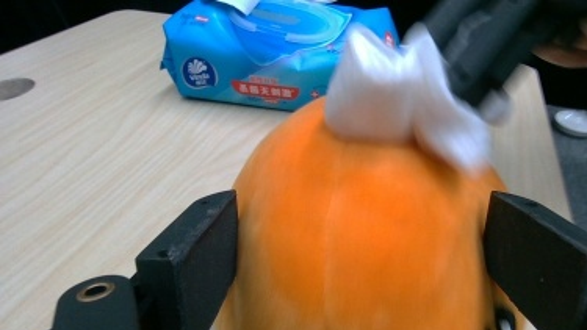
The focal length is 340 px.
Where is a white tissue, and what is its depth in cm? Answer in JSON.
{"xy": [393, 105], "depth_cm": 9.6}
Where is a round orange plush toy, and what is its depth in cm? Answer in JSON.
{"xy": [365, 296], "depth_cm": 7.5}
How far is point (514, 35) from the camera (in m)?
0.096
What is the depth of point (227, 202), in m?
0.087
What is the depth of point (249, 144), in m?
0.278
